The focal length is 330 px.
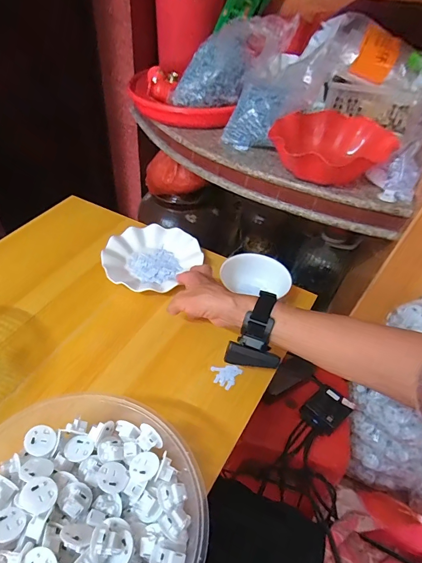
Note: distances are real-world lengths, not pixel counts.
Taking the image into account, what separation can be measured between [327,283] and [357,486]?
24.47 inches

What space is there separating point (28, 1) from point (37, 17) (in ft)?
0.11

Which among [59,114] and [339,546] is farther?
[59,114]

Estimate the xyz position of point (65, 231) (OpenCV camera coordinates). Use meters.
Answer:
(-0.310, -0.095, 0.693)

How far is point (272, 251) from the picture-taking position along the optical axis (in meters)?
1.38

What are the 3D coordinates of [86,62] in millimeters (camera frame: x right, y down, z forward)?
(-386, -629, 1109)

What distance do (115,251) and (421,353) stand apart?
500mm

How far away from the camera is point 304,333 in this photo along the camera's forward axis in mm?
397

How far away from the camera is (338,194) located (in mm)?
720

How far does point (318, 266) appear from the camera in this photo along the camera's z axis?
114.7 cm

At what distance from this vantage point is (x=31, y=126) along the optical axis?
1.21 m

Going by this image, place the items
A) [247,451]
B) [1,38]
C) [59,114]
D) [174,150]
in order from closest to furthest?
1. [247,451]
2. [174,150]
3. [1,38]
4. [59,114]

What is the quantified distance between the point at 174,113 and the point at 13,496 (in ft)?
2.83

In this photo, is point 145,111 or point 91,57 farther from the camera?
point 91,57

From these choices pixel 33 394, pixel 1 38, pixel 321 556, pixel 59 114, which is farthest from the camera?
pixel 59 114

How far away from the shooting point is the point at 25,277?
58.3 centimetres

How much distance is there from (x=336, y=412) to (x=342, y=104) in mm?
628

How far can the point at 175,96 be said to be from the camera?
2.864ft

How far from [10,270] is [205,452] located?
0.47 meters

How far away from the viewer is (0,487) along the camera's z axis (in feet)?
0.87

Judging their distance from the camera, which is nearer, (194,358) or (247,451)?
(194,358)

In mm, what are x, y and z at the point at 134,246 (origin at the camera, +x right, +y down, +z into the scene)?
(-157, -60, 669)

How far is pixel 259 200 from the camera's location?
795mm
